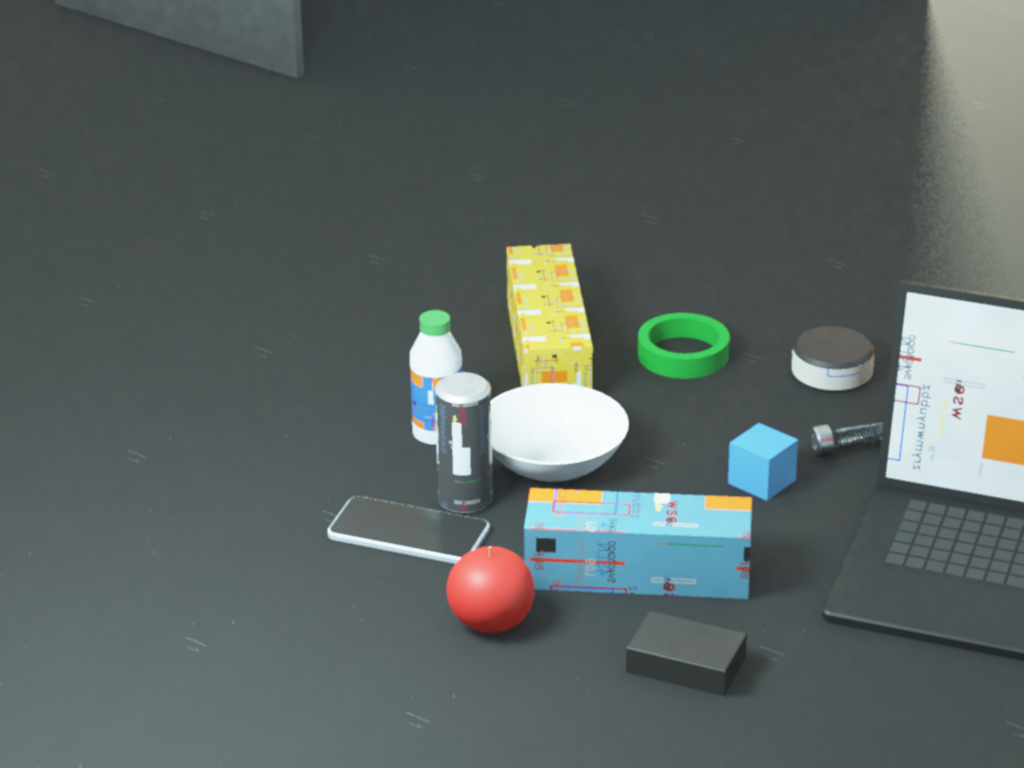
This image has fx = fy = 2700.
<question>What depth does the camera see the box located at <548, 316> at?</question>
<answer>282 centimeters</answer>
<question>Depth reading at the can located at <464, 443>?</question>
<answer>259 centimeters</answer>
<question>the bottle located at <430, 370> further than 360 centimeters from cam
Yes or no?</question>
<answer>no</answer>
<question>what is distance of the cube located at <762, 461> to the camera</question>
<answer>263 centimeters</answer>
